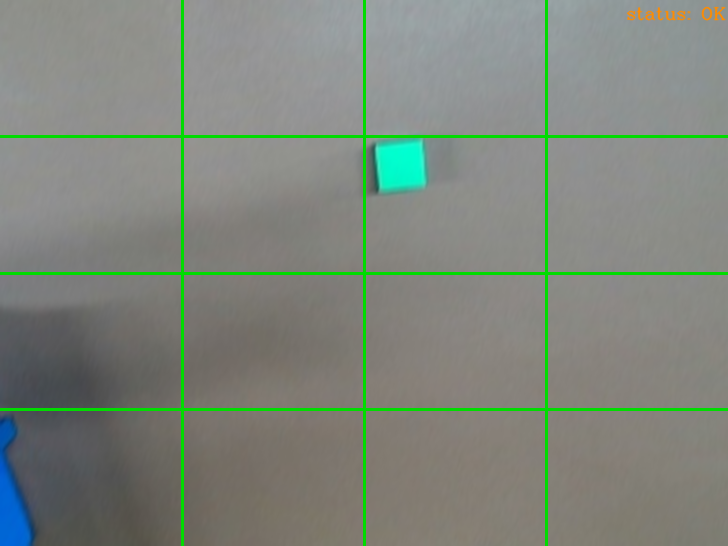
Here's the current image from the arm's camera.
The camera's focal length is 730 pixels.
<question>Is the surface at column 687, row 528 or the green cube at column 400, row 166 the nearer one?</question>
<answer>The green cube at column 400, row 166.</answer>
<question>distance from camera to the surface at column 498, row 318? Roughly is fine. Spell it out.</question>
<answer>Six hundred three millimetres.</answer>
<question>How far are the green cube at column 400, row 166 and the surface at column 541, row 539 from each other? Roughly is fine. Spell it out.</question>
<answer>Three hundred sixty-two millimetres.</answer>
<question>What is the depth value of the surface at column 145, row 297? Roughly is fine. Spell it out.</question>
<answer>Five hundred ninety-eight millimetres.</answer>
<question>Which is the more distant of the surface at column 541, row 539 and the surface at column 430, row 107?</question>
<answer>The surface at column 541, row 539.</answer>
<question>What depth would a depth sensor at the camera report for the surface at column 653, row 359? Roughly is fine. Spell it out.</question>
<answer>Six hundred thirteen millimetres.</answer>
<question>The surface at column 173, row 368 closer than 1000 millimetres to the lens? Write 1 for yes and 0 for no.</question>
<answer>1</answer>
